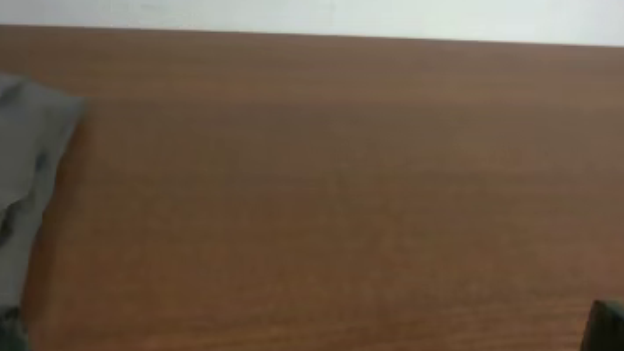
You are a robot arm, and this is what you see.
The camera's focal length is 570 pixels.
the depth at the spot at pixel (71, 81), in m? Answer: 0.49
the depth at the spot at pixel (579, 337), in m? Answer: 0.32
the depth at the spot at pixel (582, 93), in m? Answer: 0.58
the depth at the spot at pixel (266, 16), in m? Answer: 0.61
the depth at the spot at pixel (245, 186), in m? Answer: 0.40
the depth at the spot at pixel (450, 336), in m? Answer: 0.32
